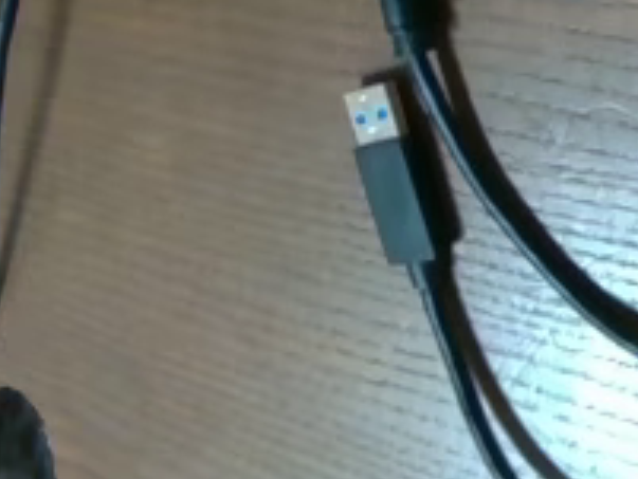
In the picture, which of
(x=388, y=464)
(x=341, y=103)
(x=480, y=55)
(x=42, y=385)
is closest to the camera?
(x=480, y=55)

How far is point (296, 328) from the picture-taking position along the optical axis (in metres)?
0.258

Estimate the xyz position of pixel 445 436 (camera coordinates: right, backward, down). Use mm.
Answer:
(30, -241, 45)

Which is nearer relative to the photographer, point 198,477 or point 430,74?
point 430,74

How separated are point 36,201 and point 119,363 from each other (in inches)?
1.92

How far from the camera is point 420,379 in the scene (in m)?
0.241

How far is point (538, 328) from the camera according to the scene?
0.219 meters

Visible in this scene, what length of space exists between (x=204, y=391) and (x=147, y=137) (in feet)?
0.219

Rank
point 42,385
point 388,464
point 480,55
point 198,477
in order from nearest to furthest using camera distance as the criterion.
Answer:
point 480,55, point 388,464, point 198,477, point 42,385

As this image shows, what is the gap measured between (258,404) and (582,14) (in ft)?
0.434

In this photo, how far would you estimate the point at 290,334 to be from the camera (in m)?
0.260

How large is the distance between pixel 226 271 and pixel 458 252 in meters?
0.066

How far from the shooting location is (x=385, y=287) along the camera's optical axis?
23.9cm

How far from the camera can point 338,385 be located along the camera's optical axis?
10.06 inches

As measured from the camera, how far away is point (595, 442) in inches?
8.63

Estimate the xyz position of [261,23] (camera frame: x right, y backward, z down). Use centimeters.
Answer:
(-1.3, -23.8, -4.9)

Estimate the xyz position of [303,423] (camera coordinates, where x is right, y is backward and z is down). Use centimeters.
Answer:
(-0.2, -26.5, 4.4)

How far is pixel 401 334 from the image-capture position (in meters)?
0.240

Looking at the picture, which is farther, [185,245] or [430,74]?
[185,245]

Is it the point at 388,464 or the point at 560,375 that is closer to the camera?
the point at 560,375

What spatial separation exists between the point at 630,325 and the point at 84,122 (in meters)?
0.150

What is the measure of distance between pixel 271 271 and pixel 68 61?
0.251 feet

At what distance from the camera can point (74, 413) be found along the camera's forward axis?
31.3 centimetres
